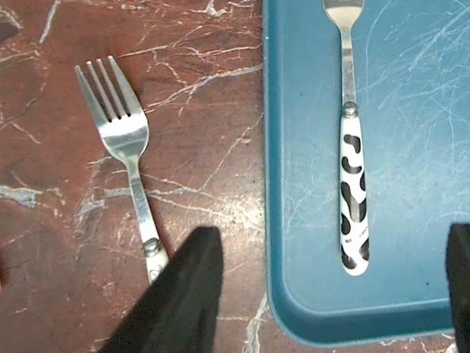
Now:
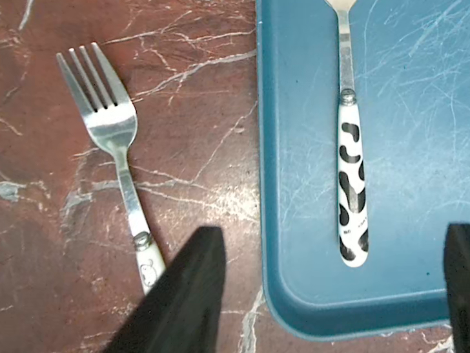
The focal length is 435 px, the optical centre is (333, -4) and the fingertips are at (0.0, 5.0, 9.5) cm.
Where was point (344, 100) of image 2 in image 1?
[346, 113]
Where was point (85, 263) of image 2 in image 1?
[97, 268]
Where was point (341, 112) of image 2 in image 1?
[343, 125]
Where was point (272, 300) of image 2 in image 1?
[276, 308]
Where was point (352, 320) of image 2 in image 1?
[353, 328]
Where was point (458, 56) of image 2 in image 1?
[456, 71]
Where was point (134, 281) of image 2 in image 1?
[143, 286]
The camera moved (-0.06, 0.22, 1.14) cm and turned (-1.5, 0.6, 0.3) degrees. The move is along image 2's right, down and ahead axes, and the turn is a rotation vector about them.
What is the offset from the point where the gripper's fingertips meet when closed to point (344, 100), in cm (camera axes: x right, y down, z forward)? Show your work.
Same point in image 1: (346, 113)
Lens distortion: small
Without the rotation = (346, 113) rotated by (1.5, -0.6, -0.3) degrees = (342, 101)
Parallax in x = 342 - 344 = -2 px, too small to triangulate
Depth ≈ 22.2 cm
Right of the camera ≈ 0.5 cm
Down from the camera ≈ 5.0 cm
From the fingertips = (right, down, depth) - fingertips = (0.5, 5.0, 22.2) - (0.0, 5.0, 9.5) = (0.5, 0.0, 12.7) cm
Would the fingertips close on that exact spot? no
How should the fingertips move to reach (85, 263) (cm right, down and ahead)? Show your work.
Same point in image 1: (97, 268)
Lens distortion: small
Without the rotation = (97, 268) rotated by (1.5, -0.6, -0.3) degrees = (96, 255)
Parallax in x = 96 - 85 = 11 px
Pixels from centre = 96 - 333 = -237 px
Depth = (focal length × move right - pixels from centre × move ahead) / parallax = (435 × (-0.06) - (-237) × 1.14) / 11 = (-26.1 - (-270.18)) / 11 = 244.08 / 11 = 22.2 cm
Right of the camera ≈ -12.7 cm
Down from the camera ≈ 12.8 cm
From the fingertips = (right, down, depth) - fingertips = (-12.7, 12.8, 22.2) - (0.0, 5.0, 9.5) = (-12.7, 7.8, 12.7) cm
Would the fingertips close on that exact spot? no
